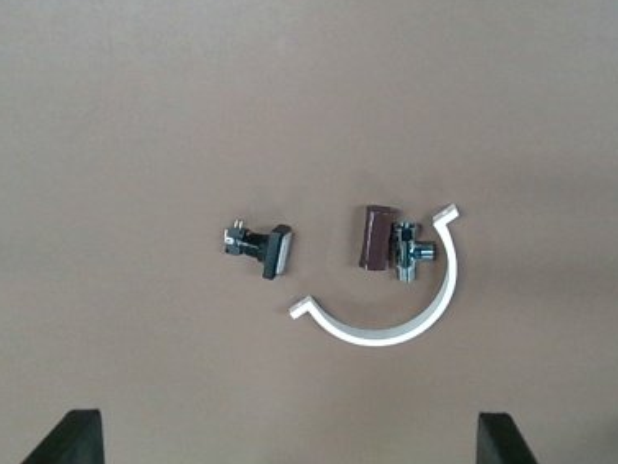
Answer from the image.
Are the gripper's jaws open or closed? The gripper's jaws are open, with a wide gap between them.
Report the depth value at the spot at [425, 7]. Report lengths in centimetres. 58.4
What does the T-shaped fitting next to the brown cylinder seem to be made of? Shiny metal
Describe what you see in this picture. A few small parts, including a white curved piece, a dark reddish-brown cylinder, a shiny metallic fitting and a black component, lie on a plain brownish surface, with two dark gripper jaws at the bottom edge.
At what distance from the camera does the point at [261, 246] appear (centimetres)? 63.7
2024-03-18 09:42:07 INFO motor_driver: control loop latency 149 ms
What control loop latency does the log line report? The log line reports a control loop latency of 149 ms.
